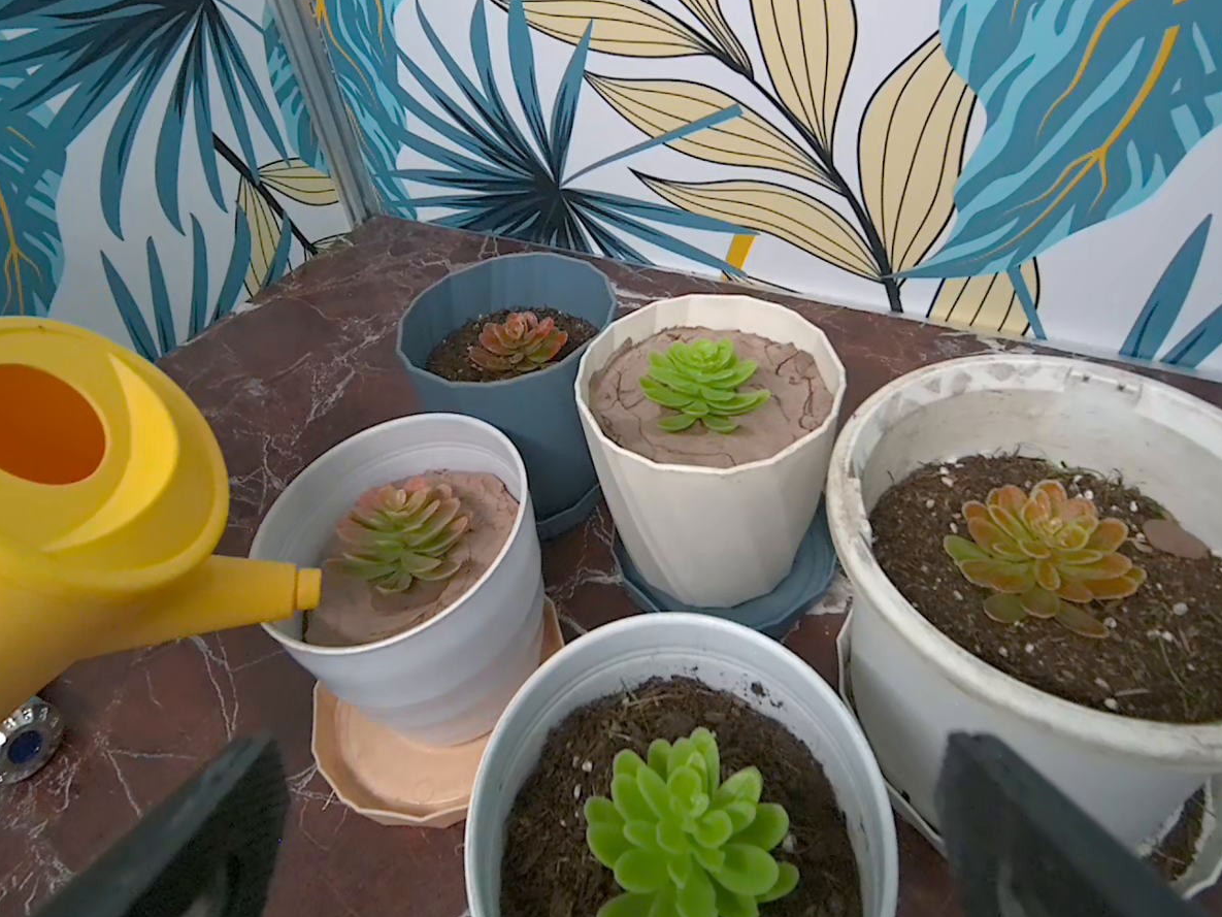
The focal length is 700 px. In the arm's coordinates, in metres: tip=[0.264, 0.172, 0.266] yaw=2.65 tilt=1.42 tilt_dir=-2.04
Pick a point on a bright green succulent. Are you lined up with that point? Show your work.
Bright green succulent: pixel (687, 834)
Going straight down, the gripper lands: below the picture
Gap right in the picture ≈ 0.008 m
Gap up in the picture ≈ 0.046 m
Picture right, in the arm's axes = (cos(yaw), sin(yaw)) = (cos(2.65), sin(2.65)) = (-0.882, 0.472)
Picture up, in the arm's axes = (-sin(yaw), cos(yaw)) = (-0.472, -0.882)
Move = gap right × picture right + gap up × picture up = 0.008 × (-0.882, 0.472) + 0.046 × (-0.472, -0.882) = (-0.029, -0.037) m
Goal = tip + move = (0.264, 0.172) + (-0.029, -0.037) = (0.235, 0.135) m
Length of the move = √((-0.029)² + (-0.037)²) = 0.047 m
Lined up (within 0.02 m)? 0.047 ≥ 0.02, so no
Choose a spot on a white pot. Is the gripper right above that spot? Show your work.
White pot: pixel (428, 653)
Going straight down, the gripper lands: below the picture
Gap right in the picture ≈ -0.094 m
Gap up in the picture ≈ 0.123 m
Picture right, in the arm's axes = (cos(yaw), sin(yaw)) = (cos(2.65), sin(2.65)) = (-0.882, 0.472)
Picture up, in the arm's axes = (-sin(yaw), cos(yaw)) = (-0.472, -0.882)
Move = gap right × picture right + gap up × picture up = -0.094 × (-0.882, 0.472) + 0.123 × (-0.472, -0.882) = (0.025, -0.153) m
Goal = tip + move = (0.264, 0.172) + (0.025, -0.153) = (0.289, 0.019) m
Length of the move = √(0.025² + (-0.153)²) = 0.155 m
Lined up (within 0.02 m)? 0.155 ≥ 0.02, so no
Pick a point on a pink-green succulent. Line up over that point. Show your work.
Pink-green succulent: pixel (400, 532)
Going straight down, the gripper lands: below the picture
Gap right in the picture ≈ -0.116 m
Gap up in the picture ≈ 0.176 m
Picture right, in the arm's axes = (cos(yaw), sin(yaw)) = (cos(2.65), sin(2.65)) = (-0.882, 0.472)
Picture up, in the arm's axes = (-sin(yaw), cos(yaw)) = (-0.472, -0.882)
Move = gap right × picture right + gap up × picture up = -0.116 × (-0.882, 0.472) + 0.176 × (-0.472, -0.882) = (0.019, -0.210) m
Goal = tip + move = (0.264, 0.172) + (0.019, -0.210) = (0.283, -0.038) m
Length of the move = √(0.019² + (-0.210)²) = 0.211 m
Lined up already (within 0.02 m)? 0.211 ≥ 0.02, so no
